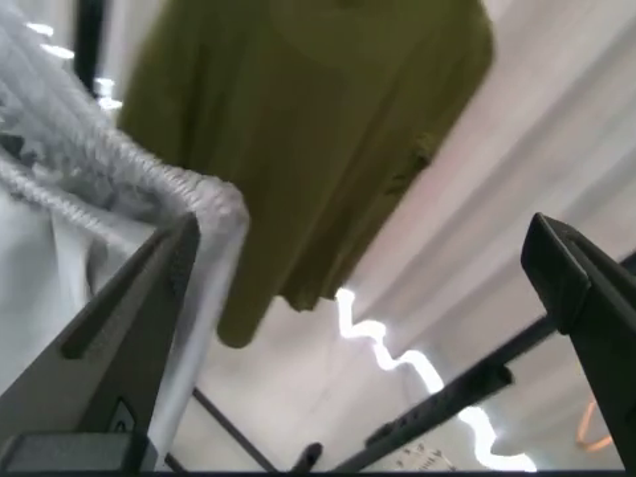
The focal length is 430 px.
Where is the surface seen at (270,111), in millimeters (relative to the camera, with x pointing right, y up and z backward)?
(-49, 134, -458)

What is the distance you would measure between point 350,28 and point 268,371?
0.96 metres

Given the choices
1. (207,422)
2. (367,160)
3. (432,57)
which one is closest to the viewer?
(432,57)

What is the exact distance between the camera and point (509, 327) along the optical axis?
1172mm

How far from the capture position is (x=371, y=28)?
16.11 inches

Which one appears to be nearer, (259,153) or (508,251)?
(259,153)

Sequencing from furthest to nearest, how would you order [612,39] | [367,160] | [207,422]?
[207,422], [612,39], [367,160]

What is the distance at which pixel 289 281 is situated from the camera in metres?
0.69

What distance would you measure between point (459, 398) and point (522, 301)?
0.72 m

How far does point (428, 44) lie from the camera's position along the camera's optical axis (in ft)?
1.43

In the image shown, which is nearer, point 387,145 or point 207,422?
point 387,145

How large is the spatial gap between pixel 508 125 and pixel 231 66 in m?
0.75

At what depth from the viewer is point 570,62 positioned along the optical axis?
0.86 m

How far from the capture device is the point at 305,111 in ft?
1.52

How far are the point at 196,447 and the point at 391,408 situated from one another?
57.1 centimetres

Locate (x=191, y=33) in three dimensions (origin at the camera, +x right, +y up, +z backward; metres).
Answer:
(-0.118, 0.192, -0.406)

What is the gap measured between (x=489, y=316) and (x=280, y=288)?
77.0 cm

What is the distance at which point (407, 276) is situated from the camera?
1.22 meters

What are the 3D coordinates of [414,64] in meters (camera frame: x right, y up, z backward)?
(0.101, 0.182, -0.447)

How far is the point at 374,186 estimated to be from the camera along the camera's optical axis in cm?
57.0

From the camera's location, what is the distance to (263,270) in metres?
0.62

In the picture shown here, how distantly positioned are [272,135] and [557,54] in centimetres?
71.7

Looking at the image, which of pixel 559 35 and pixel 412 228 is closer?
pixel 559 35
